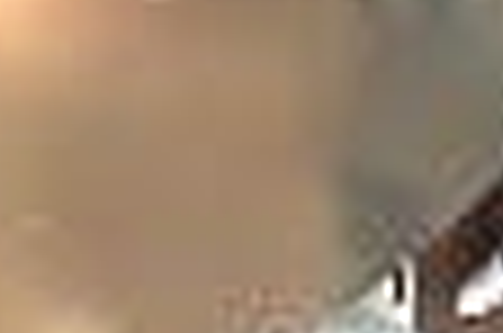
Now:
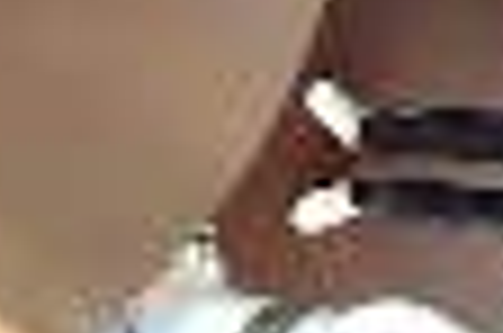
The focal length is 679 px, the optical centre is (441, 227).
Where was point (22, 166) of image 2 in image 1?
[247, 169]
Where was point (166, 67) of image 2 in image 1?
[400, 109]
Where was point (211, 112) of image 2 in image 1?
[433, 162]
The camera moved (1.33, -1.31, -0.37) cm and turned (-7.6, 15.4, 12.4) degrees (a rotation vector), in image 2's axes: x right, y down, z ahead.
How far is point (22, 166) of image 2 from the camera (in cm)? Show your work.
Same point in image 1: (247, 169)
Lens distortion: too large to triangulate
Depth by eye ≈ 35.4 cm
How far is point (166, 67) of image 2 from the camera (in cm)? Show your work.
Same point in image 1: (400, 109)
Lens distortion: too large to triangulate
Depth by eye ≈ 43.8 cm
